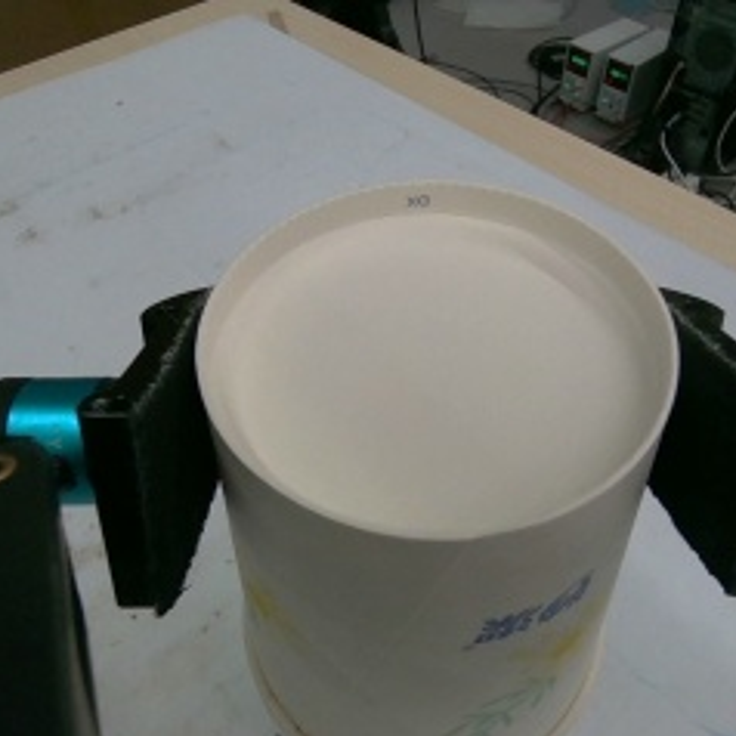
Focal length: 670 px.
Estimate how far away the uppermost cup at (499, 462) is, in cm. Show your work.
Physical size ≈ 4.9 cm
Edge pixels: (221, 462), (650, 462)
Apparent size = 650 - 221 = 429 px
Distance from the camera = focal length * physical size / apparent size = 670 * 4.9 / 429 = 7.7 cm
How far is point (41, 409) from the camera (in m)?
0.083
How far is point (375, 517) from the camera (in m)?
0.074
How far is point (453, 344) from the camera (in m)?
0.089
